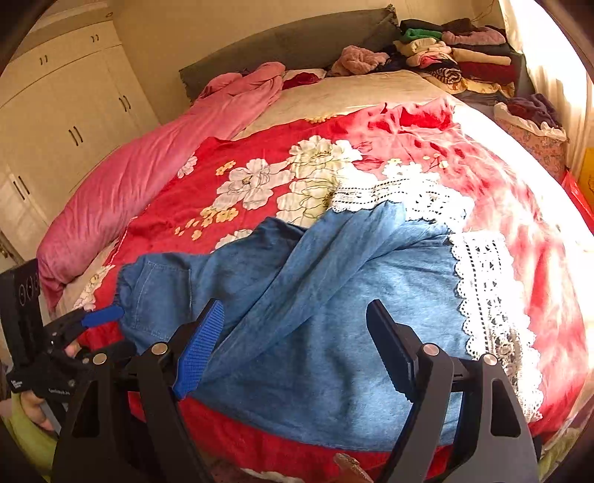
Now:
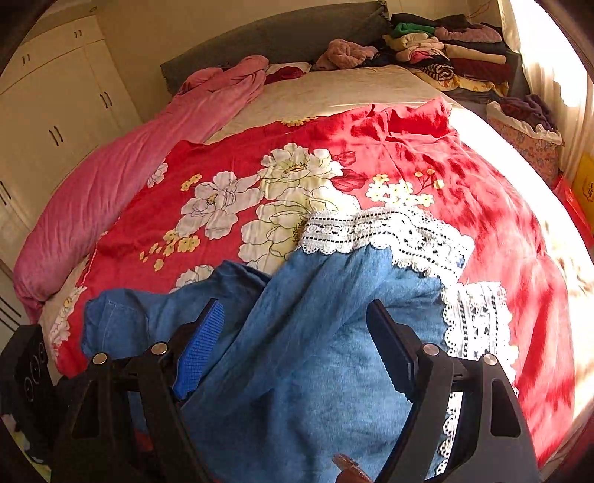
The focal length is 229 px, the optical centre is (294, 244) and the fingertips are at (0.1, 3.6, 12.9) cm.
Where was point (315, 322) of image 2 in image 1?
[348, 254]
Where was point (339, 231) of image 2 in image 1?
[362, 195]
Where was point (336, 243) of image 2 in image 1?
[361, 204]
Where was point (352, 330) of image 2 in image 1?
[378, 264]
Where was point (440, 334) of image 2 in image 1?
[451, 266]
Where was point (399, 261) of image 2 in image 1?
[412, 216]
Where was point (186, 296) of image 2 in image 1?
[227, 252]
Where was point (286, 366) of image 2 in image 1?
[323, 294]
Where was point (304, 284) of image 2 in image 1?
[337, 230]
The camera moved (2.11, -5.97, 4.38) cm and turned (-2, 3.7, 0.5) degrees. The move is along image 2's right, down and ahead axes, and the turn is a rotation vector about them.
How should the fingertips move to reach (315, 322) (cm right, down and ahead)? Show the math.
Match in image 1: (348, 254)
Lens distortion: small
With the camera's turn undone = (348, 254) rotated by (2, -3.7, -0.5) degrees = (333, 246)
Disparity in y = 246 − 322 = -76 px
Pixels from centre = 246 − 244 = 2 px
Depth = (focal length × move down − pixels from centre × move ahead) ÷ disparity = (229 × (-5.97) − 2 × 4.38) ÷ (-76) = (-1367.13 − 8.76) ÷ (-76) = -1375.89 ÷ (-76) = 18.1 cm
Right of the camera ≈ 1.7 cm
Down from the camera ≈ 6.5 cm
Offset = (right, down, depth) − fingertips = (1.7, 6.5, 18.1) − (0.1, 3.6, 12.9) = (1.6, 2.9, 5.2) cm
If I closed now, would that point be between the fingertips? no
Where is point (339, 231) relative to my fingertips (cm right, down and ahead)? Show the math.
Match in image 1: (362, 195)
Lens distortion: small
With the camera's turn undone = (362, 195) rotated by (2, -3.7, -0.5) degrees = (346, 187)
Disparity in y = 187 − 231 = -44 px
Pixels from centre = 187 − 244 = -57 px
Depth = (focal length × move down − pixels from centre × move ahead) ÷ disparity = (229 × (-5.97) − (-57) × 4.38) ÷ (-44) = (-1367.13 − (-249.66)) ÷ (-44) = -1117.47 ÷ (-44) = 25.4 cm
Right of the camera = (x − centre x) × depth ÷ focal length = (339 − 294) × 25.4 ÷ 229 = 5.0 cm
Down from the camera = (y − centre y) × depth ÷ focal length = (231 − 244) × 25.4 ÷ 229 = -1.4 cm
Offset = (right, down, depth) − fingertips = (5.0, -1.4, 25.4) − (0.1, 3.6, 12.9) = (4.9, -5.0, 12.5) cm
If I closed now, would that point be between the fingertips? no
